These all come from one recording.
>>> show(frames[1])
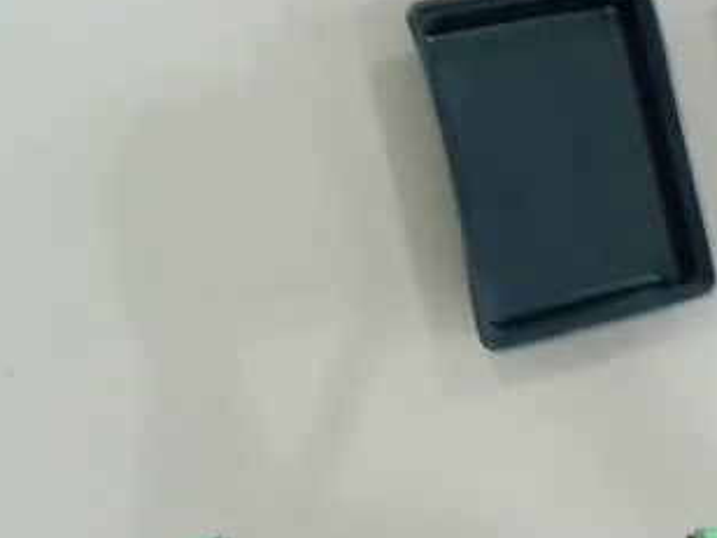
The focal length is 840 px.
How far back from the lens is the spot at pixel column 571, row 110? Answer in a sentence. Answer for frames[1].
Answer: It's 461 mm away.
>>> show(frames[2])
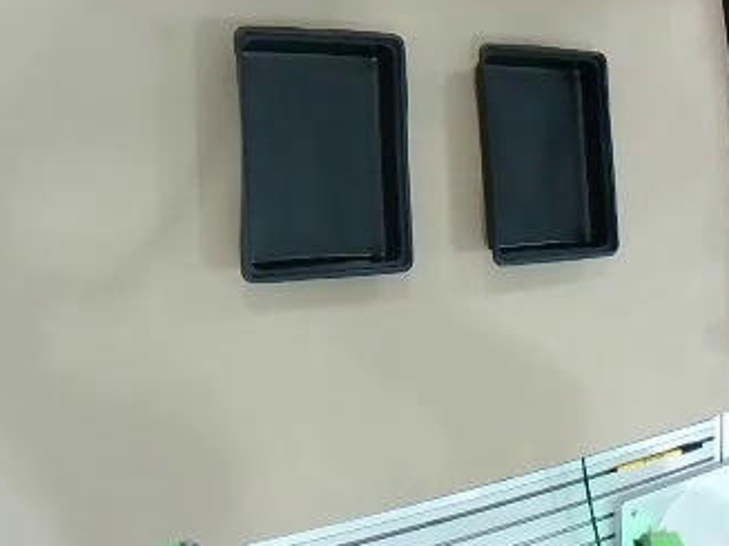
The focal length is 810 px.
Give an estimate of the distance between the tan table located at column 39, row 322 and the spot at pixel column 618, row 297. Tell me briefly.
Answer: Estimated: 526 mm.
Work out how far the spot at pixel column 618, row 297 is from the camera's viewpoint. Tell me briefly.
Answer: Approximately 759 mm.
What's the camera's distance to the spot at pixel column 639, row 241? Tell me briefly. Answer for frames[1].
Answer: Maybe 464 mm.
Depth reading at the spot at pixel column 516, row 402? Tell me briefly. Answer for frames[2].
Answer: Roughly 719 mm.
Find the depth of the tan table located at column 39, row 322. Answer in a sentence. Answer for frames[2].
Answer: It's 556 mm away.
